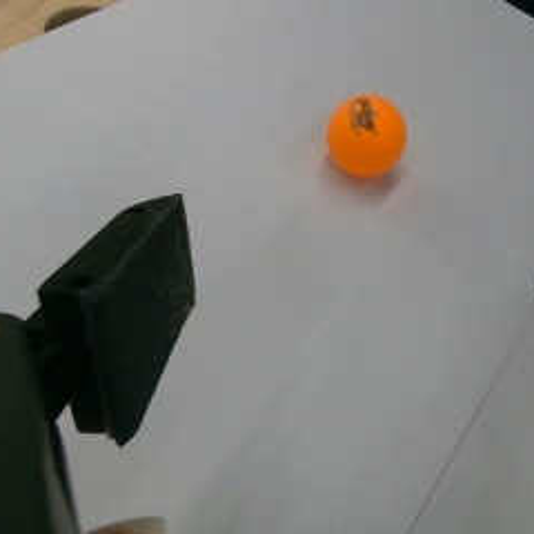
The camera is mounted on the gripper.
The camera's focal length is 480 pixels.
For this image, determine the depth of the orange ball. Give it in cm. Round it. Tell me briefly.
The depth is 23 centimeters.

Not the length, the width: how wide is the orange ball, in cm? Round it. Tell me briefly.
It measures about 4 centimeters.

